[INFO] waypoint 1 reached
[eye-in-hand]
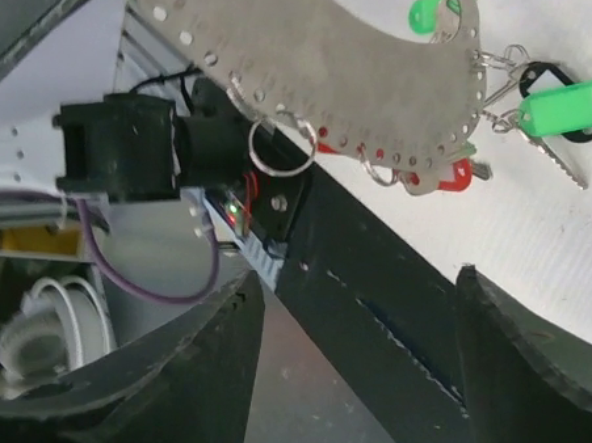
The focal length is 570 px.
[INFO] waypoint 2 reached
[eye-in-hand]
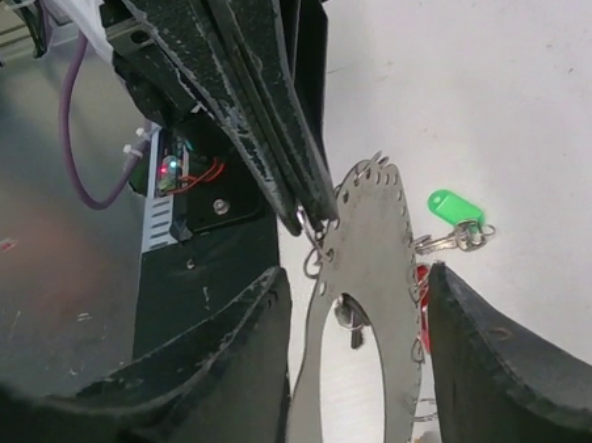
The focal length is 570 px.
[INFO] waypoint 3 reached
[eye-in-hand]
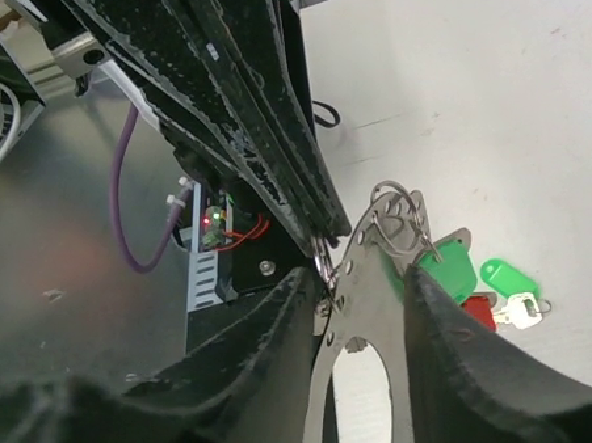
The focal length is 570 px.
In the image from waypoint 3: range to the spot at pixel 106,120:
702 mm
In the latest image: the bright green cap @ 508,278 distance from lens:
408 mm
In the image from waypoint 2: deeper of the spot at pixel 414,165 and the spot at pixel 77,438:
The spot at pixel 414,165
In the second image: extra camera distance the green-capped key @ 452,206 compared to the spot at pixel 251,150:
279 mm
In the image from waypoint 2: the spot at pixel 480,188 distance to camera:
429 mm
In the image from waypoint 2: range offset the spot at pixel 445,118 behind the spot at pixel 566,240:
94 mm
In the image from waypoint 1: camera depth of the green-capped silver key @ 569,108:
257 mm
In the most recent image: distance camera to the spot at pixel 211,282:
523 mm
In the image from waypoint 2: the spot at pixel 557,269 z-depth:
375 mm
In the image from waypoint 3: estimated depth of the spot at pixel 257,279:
496 mm
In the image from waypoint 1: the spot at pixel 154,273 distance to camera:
693 mm
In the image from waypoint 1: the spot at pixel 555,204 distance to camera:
286 mm
